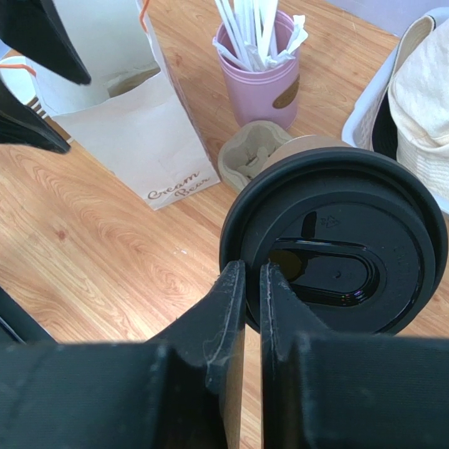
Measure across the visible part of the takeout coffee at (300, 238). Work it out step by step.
Real size ~ 8.8 cm
Edges: (220, 237), (448, 242)
Size in pixels = sqrt((448 - 220)**2 + (242 - 237)**2) = 228 px
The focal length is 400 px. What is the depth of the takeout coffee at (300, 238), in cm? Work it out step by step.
Depth = focal length * real size / size in pixels = 400 * 8.8 / 228 = 15.4 cm
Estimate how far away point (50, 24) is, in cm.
27.5
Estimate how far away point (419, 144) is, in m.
0.469
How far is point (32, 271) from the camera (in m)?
0.611
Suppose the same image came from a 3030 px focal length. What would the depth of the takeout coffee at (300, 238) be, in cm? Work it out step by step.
Depth = focal length * real size / size in pixels = 3030 * 8.8 / 228 = 116.9 cm
